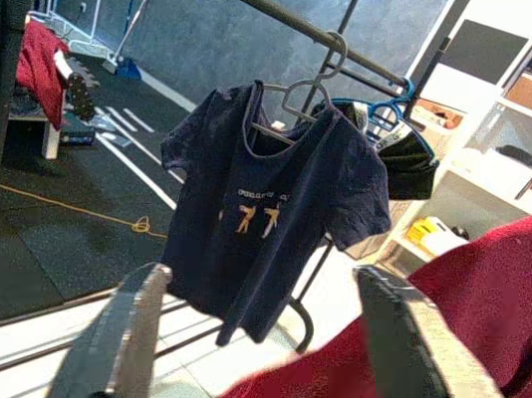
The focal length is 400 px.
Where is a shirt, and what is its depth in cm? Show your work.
Position in the image: (262, 198)
Edge pixels: (184, 122), (306, 259)
Size in pixels = √((306 − 184)² + (259 − 122)²) = 183 px
Physical size ≈ 36.5 cm
Distance from the camera = focal length × physical size ÷ size in pixels = 400 × 36.5 ÷ 183 = 79.8 cm
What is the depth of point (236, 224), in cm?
79.3
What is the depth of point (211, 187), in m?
0.78
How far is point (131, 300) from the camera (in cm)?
8.7
